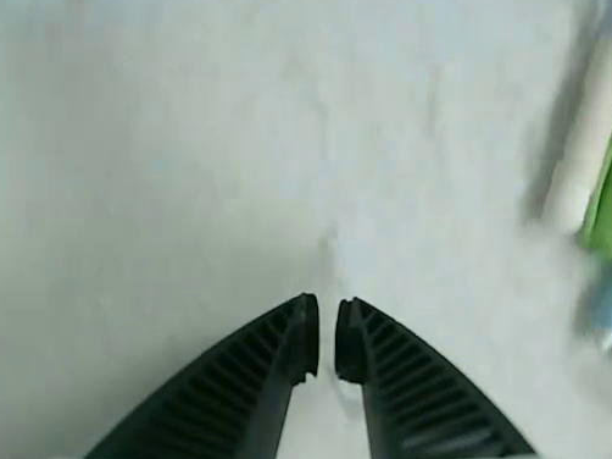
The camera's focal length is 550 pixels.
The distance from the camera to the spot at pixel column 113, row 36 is 17.4 cm.
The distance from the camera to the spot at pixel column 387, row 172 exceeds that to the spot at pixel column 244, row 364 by 5.2 cm.
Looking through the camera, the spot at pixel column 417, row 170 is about 16.2 cm away.
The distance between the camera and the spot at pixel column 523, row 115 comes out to 16.8 cm.
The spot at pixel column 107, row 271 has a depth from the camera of 15.4 cm.
